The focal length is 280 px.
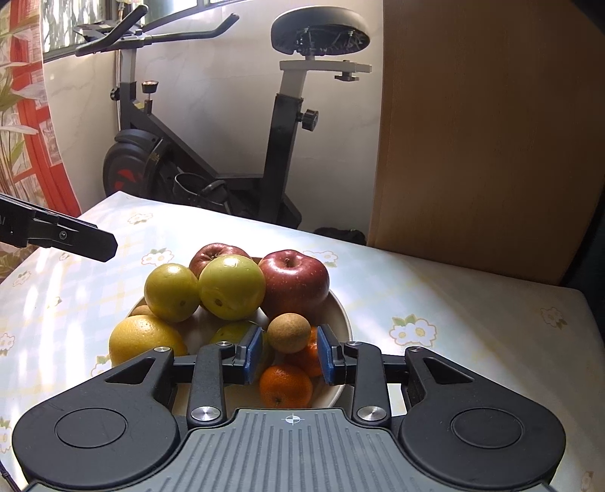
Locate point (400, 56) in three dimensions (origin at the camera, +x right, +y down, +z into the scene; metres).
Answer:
(0.110, -0.210, 0.211)

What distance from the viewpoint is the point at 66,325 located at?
9.59 inches

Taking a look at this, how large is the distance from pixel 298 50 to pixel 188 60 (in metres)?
0.636

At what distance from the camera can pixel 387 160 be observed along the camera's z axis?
0.292 m

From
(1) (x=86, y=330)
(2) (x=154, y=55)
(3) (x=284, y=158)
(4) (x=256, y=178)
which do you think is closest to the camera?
(1) (x=86, y=330)

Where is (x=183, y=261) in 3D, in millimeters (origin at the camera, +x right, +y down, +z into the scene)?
(-131, -5, 326)

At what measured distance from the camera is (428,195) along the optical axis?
0.967 feet

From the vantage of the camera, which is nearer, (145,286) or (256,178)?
(145,286)

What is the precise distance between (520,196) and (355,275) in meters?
0.227

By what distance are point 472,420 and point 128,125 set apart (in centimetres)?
106.2

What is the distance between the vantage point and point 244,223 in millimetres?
392

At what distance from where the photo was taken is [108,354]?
0.723 feet

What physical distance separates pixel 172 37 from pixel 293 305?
40.43 inches

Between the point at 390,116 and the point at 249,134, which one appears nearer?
the point at 390,116

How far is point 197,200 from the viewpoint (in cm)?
58.7

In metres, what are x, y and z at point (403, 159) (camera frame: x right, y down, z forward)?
(0.124, -0.118, 0.283)

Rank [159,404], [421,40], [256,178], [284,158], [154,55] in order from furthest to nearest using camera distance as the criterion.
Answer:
[154,55] → [256,178] → [284,158] → [421,40] → [159,404]

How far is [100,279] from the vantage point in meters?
0.303

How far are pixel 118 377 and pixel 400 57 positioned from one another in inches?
12.82

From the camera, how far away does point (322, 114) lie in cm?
82.6

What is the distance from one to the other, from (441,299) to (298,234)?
195 mm

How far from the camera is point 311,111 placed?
1.889ft

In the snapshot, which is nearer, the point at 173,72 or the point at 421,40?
the point at 421,40
